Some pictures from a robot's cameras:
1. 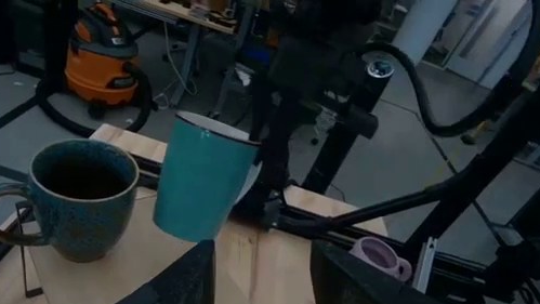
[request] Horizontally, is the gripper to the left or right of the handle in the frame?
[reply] Right.
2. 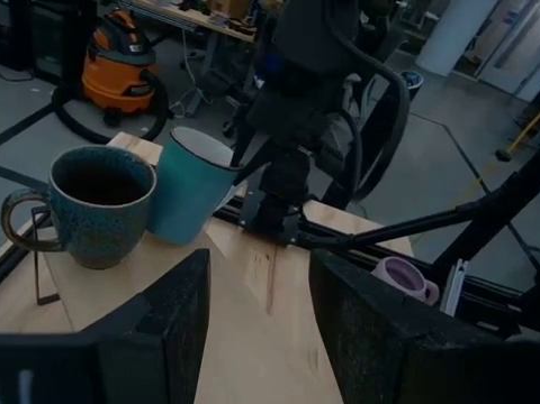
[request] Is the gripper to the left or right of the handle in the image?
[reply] Right.
